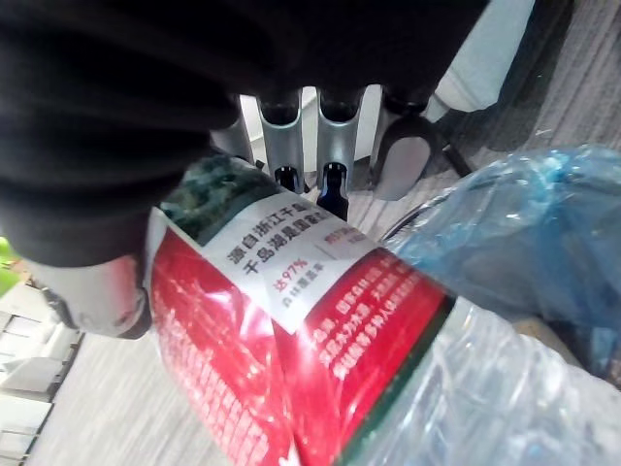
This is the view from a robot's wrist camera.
Seen from the camera, which is farther off, pixel (342, 189) or pixel (162, 324)?
pixel (342, 189)
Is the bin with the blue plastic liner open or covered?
It is open at the top.
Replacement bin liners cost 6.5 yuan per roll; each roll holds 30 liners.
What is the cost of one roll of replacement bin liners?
6.5 yuan
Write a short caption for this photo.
Robot hand holding a plastic bottle near a lined bin
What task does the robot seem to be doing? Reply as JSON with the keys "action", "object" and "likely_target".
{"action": "throwing away", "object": "plastic bottle", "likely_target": "bin lined with a blue bag"}
